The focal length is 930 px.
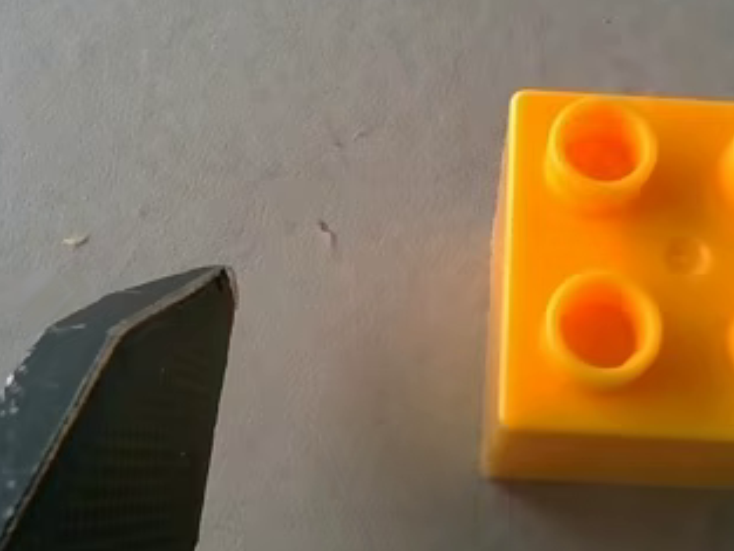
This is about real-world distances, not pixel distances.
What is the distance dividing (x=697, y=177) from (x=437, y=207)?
4.4cm

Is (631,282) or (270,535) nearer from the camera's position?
(631,282)

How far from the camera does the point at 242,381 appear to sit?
0.12 metres

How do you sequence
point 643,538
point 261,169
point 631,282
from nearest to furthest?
point 631,282 < point 643,538 < point 261,169

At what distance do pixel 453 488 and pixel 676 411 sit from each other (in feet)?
0.12

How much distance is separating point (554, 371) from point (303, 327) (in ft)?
0.15

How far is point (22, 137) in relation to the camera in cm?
13.3

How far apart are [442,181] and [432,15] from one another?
2.7cm

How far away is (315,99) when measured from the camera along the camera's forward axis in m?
0.13

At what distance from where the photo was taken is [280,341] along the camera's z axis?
120 millimetres

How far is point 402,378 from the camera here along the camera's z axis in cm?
11.6

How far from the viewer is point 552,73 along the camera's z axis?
13.0 centimetres

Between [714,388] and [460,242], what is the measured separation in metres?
0.05

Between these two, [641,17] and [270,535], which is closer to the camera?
[270,535]

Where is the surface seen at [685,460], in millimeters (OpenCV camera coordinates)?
(32, 19, 90)

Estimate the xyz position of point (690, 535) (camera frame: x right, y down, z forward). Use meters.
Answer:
(0.037, 0.030, 0.104)

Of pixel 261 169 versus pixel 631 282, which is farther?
pixel 261 169

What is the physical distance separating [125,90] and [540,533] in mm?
83

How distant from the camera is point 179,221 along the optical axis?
0.13 m

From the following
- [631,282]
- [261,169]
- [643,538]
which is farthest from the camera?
[261,169]

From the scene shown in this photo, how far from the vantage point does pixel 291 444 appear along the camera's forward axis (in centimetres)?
11.5

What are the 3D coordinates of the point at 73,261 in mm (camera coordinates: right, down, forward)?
(-38, -2, 127)

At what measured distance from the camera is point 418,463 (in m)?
0.11
